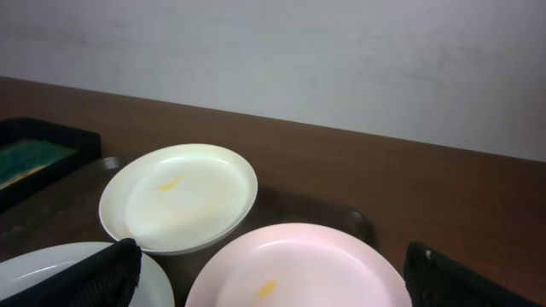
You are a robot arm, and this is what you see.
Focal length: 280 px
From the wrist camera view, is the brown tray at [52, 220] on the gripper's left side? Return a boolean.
True
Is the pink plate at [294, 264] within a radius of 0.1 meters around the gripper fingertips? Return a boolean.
False
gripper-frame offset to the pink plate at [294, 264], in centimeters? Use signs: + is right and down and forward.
2.4, 15.4, 14.1
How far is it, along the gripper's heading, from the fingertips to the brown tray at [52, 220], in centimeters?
19.0
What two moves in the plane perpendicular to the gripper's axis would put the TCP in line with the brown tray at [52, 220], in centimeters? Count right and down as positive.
-26.1, 13.8
